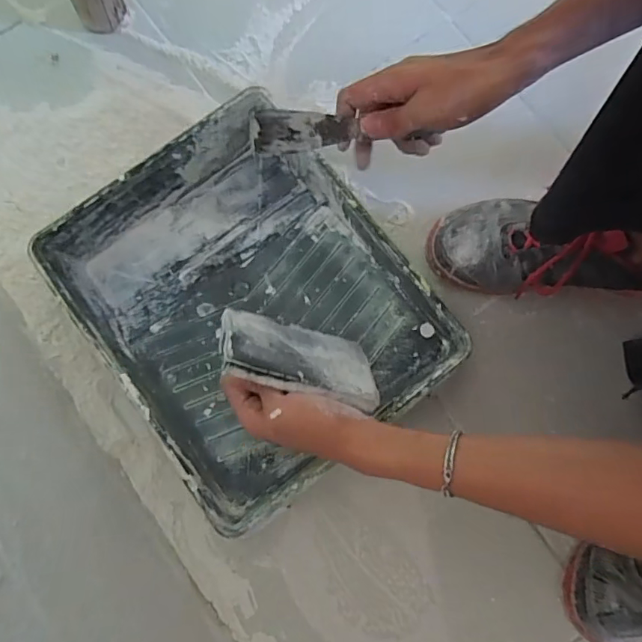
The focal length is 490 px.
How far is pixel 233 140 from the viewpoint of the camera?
1.704 feet

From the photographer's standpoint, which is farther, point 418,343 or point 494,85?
point 418,343

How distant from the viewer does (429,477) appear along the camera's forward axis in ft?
1.10

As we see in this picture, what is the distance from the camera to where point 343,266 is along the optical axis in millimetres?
494

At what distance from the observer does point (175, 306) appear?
0.50m

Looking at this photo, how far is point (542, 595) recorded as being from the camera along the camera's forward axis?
498 millimetres

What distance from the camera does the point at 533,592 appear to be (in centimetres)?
50.1

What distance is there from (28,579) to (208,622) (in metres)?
0.21

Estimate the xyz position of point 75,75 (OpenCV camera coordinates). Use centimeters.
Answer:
(-28.8, -28.9, 57.2)

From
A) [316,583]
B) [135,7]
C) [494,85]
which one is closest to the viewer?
[494,85]

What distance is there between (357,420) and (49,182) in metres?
0.45

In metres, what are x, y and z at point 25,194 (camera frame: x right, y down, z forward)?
(-0.331, -0.141, 0.546)

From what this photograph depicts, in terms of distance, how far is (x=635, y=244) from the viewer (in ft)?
1.41

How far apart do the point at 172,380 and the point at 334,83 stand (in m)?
0.39

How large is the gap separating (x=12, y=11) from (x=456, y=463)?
714 millimetres

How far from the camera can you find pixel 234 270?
0.50 metres

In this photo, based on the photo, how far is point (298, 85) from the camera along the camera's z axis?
0.58 m

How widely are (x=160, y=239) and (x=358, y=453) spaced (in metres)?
0.33

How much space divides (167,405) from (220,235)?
0.19 m

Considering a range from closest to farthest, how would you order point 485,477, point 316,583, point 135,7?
point 485,477 < point 316,583 < point 135,7

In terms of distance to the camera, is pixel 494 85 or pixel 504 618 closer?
pixel 494 85

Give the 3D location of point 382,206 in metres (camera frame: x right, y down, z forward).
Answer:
(0.070, -0.129, 0.550)

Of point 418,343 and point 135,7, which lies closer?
point 418,343
